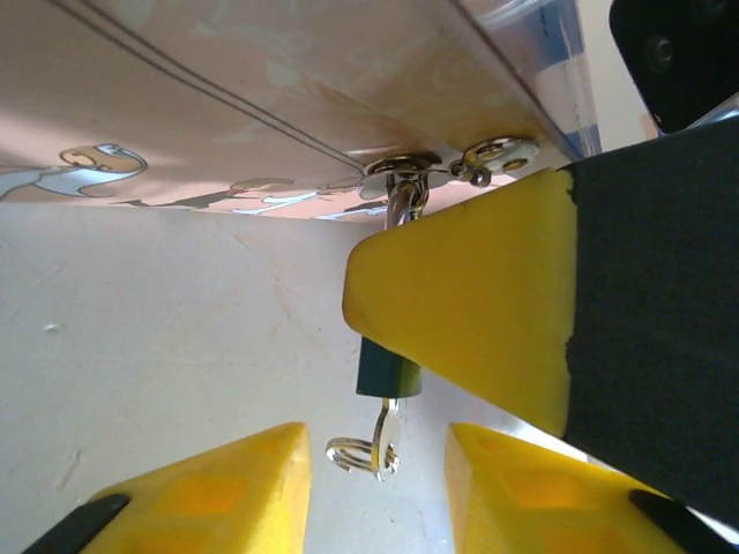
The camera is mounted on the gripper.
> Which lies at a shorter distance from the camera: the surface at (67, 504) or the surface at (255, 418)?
The surface at (67, 504)
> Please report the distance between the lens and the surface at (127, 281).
Approx. 0.099m
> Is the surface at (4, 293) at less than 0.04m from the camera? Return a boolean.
False
